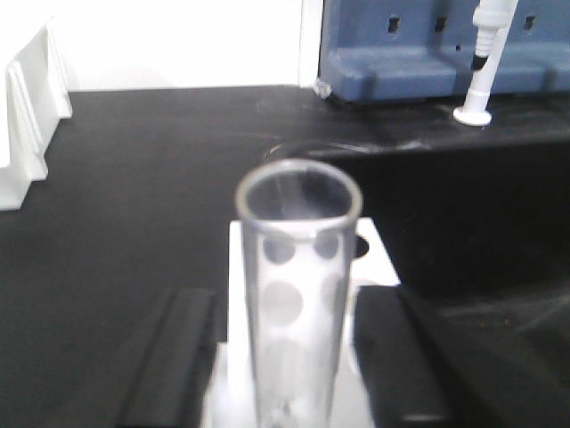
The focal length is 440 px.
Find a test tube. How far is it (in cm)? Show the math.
Position in the image: (299, 205)
Endpoints: (246, 293), (346, 293)
Span in the image = 346 − 246 = 100 px
Real span ≈ 2.4 cm
Distance = focal length × real span ÷ span in the image = 440 × 2.4 ÷ 100 = 10.6 cm
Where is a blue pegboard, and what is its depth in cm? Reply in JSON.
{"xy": [386, 49], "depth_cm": 58.9}
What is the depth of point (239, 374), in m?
0.141
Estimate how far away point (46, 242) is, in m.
0.335
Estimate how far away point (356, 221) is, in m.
0.099
